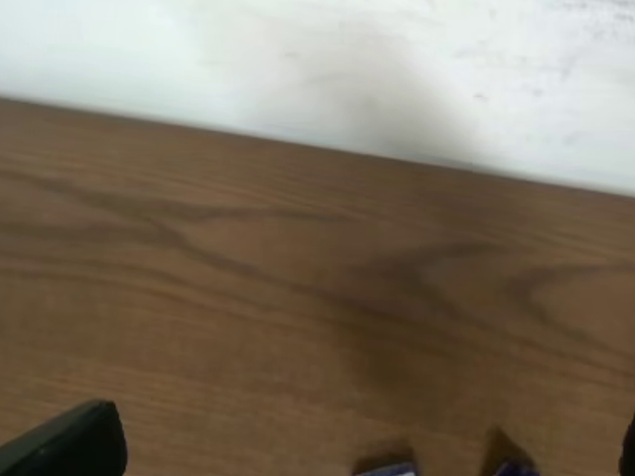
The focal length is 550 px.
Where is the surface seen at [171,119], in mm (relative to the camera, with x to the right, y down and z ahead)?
(-137, -113, 534)

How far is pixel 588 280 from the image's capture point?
1.263ft

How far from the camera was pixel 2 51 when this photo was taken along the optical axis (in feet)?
1.703

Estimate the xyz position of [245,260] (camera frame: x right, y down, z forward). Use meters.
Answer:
(-0.053, 0.017, 0.415)

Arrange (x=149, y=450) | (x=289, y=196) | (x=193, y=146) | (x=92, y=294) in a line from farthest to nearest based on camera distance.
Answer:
(x=193, y=146) > (x=289, y=196) > (x=92, y=294) > (x=149, y=450)

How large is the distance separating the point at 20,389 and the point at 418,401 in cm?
26.3

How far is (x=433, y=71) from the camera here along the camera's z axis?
411 mm

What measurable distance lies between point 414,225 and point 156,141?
0.232m

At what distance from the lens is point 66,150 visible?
0.482 meters

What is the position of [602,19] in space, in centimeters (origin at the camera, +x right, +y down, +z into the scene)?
(18.7, -14.4, 33.9)

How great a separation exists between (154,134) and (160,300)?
0.158m

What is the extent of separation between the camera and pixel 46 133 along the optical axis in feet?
1.615

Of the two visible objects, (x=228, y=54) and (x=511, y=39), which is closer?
(x=511, y=39)

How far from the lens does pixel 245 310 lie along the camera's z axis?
1.295ft

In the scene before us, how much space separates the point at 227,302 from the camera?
39.9cm

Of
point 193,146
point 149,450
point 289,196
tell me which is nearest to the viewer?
point 149,450

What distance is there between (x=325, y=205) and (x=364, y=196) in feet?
0.104

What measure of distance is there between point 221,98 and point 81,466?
1.446 feet

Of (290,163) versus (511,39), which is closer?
(511,39)

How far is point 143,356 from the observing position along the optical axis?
383 mm

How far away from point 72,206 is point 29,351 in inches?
4.65

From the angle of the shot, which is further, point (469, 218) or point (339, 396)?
point (469, 218)

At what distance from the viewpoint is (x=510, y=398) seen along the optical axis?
1.141ft
